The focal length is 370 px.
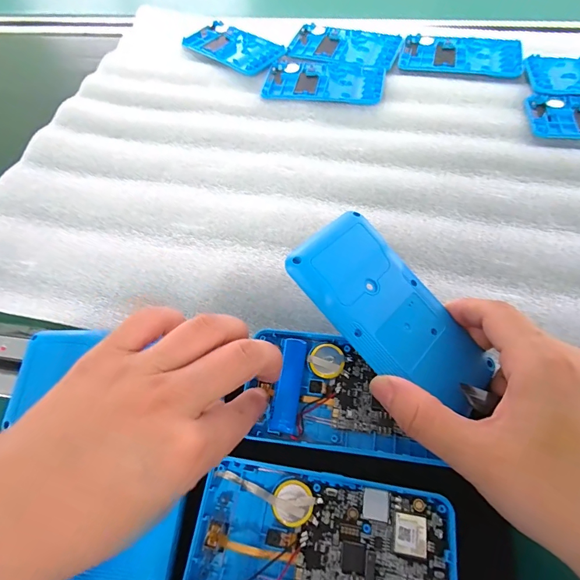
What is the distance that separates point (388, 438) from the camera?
0.647 feet

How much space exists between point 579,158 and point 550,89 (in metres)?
0.087

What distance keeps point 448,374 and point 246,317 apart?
12.9 centimetres

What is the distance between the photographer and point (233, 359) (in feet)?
0.517

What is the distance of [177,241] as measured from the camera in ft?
0.952

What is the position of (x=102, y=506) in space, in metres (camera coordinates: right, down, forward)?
(-0.064, 0.074, 0.127)

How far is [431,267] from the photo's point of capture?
26.6 centimetres

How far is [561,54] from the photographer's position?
1.210ft

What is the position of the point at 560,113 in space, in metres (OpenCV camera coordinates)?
(0.240, -0.157, 0.332)

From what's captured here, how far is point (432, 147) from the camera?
325 mm

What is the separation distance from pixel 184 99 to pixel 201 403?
1.129 ft

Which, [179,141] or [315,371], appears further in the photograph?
[179,141]

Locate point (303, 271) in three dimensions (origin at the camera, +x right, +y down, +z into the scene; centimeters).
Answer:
(0.7, -0.9, 18.7)

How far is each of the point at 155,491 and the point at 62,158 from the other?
325 millimetres

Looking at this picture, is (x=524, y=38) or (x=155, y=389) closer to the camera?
(x=155, y=389)

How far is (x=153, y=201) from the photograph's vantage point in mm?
310

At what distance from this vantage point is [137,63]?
1.356ft

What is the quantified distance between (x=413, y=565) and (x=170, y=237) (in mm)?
256

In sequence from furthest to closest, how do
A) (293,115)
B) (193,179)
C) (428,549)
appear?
(293,115) → (193,179) → (428,549)

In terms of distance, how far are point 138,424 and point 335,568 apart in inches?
4.60

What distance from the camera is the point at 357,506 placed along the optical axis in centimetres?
18.5

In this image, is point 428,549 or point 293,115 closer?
point 428,549

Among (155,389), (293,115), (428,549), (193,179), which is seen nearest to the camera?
(155,389)
